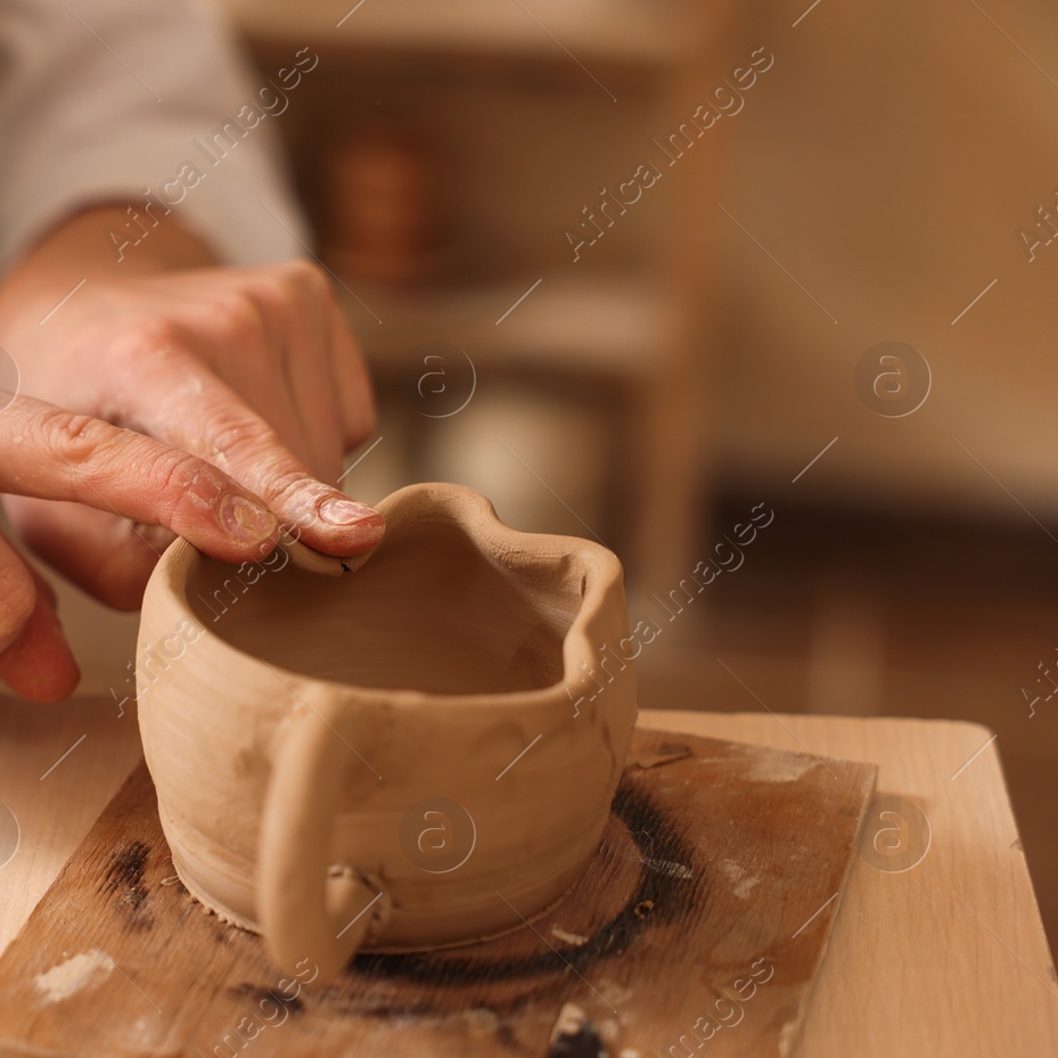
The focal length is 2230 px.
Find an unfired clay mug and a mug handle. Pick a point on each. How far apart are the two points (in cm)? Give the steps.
Unfired clay mug: at (387, 729), depth ≈ 44.6 cm
Mug handle: at (303, 847), depth ≈ 44.3 cm
Gap in the image plane ≈ 2.9 cm
Depth gap = 44.6 − 44.3 = 0.3 cm
Total distance = √(gap in the image plane² + depth gap²) = √(2.9² + 0.3²) = 2.9 cm
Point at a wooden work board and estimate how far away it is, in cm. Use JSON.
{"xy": [469, 1014], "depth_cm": 46.5}
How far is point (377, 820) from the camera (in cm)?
45.6
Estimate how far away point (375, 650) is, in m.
0.540
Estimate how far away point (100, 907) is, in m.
0.499
